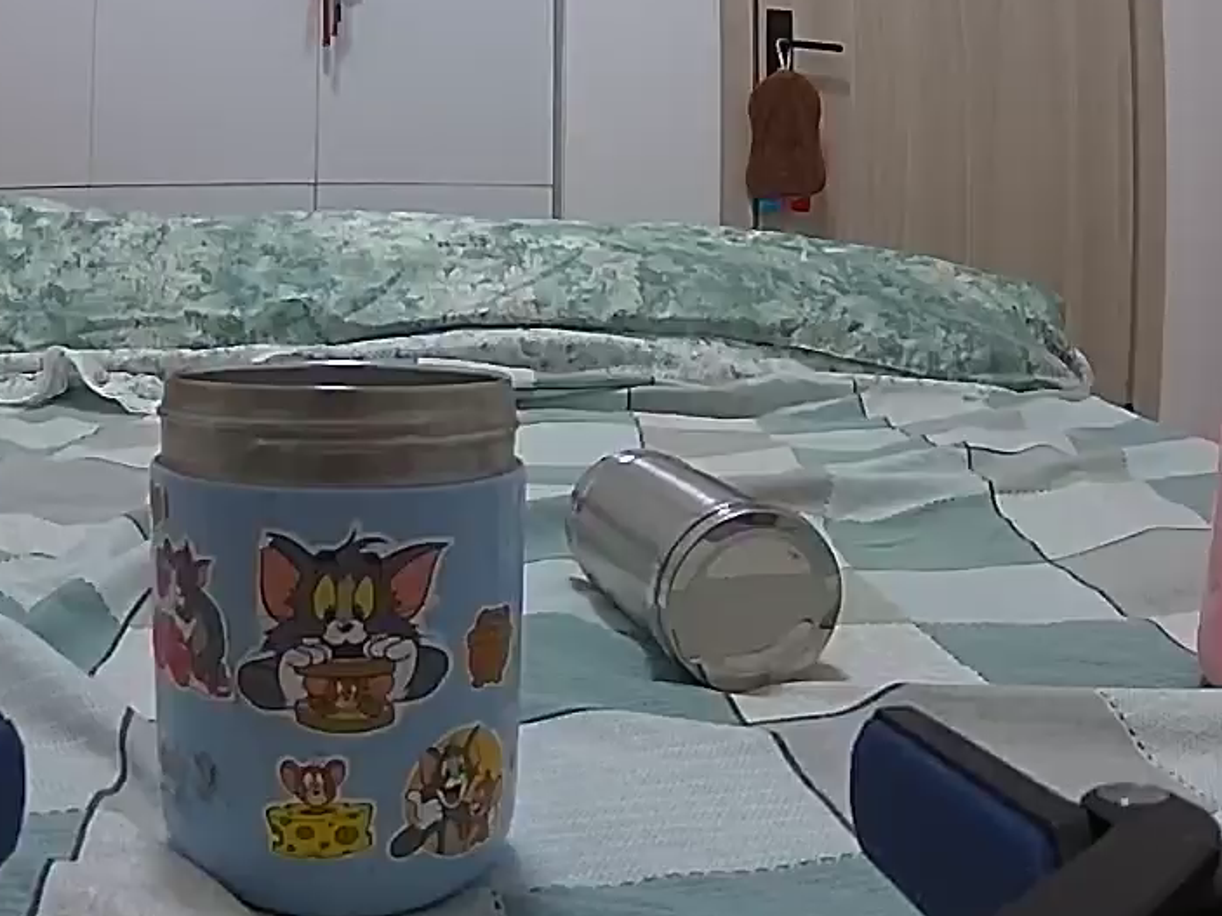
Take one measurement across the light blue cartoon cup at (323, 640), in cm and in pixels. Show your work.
Physical span ≈ 7.7 cm
Endpoints: (153, 640), (520, 640)
Span in pixels = 520 − 153 = 367 px
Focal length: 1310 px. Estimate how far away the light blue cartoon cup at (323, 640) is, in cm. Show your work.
Depth = focal length × physical span ÷ span in pixels = 1310 × 7.7 ÷ 367 = 27.5 cm
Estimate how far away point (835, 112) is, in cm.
230.7
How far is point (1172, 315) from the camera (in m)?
2.32
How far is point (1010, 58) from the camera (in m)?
2.29
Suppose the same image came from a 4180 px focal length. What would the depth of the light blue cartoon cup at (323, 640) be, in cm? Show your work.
Depth = focal length × physical span ÷ span in pixels = 4180 × 7.7 ÷ 367 = 87.7 cm
